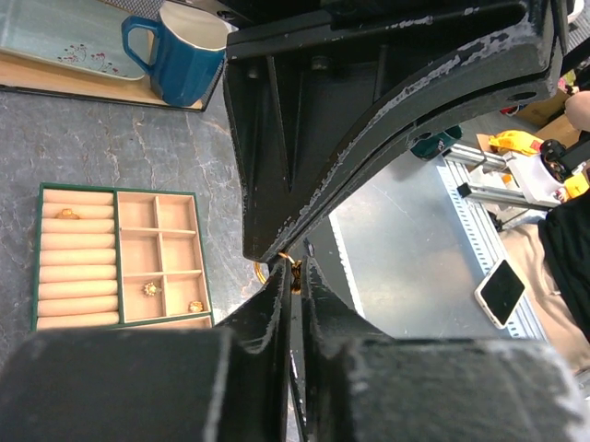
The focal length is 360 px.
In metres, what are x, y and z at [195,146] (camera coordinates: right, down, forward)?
(-0.143, -0.104, 0.496)

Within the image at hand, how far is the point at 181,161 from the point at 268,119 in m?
0.367

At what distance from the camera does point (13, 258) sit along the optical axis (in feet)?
1.080

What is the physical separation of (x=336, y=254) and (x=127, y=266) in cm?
28.1

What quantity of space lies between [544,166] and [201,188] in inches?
35.19

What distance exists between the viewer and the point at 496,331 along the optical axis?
0.644 metres

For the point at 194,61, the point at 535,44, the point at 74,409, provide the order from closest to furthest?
the point at 74,409 → the point at 535,44 → the point at 194,61

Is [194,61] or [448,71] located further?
[194,61]

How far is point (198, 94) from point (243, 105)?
38.8 cm

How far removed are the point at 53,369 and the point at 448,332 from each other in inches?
24.71

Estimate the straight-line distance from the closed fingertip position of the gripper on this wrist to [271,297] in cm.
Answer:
4.8

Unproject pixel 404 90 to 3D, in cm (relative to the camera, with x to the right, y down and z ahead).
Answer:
(2.7, -3.4, 9.2)

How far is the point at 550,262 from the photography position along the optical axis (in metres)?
0.965

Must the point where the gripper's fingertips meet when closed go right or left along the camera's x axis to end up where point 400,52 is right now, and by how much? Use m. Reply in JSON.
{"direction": "right", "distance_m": 0.029}

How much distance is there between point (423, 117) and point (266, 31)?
57mm

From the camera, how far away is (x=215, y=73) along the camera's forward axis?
46.2cm

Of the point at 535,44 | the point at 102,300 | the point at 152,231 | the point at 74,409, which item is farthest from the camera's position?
the point at 152,231

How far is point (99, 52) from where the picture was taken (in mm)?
448

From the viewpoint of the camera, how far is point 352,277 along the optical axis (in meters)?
0.528

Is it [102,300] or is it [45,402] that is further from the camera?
[102,300]

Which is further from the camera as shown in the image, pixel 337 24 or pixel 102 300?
pixel 102 300

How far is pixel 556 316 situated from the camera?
979 mm

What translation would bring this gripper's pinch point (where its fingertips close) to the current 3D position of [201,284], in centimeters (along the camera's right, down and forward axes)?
(-10.7, 5.0, 24.8)

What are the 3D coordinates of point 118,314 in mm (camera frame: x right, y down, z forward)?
(-169, 86, 334)

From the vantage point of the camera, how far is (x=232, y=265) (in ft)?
1.445

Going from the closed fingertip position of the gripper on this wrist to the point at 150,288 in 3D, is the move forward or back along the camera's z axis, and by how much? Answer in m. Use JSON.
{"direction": "forward", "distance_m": 0.221}

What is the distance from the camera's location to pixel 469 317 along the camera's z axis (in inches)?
24.57
